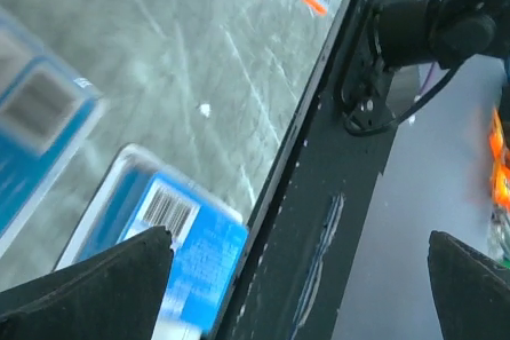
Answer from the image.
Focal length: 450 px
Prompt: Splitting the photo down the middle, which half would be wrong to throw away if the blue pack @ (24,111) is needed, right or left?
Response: Left

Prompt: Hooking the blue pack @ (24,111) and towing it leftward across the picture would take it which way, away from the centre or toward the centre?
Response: Away from the centre

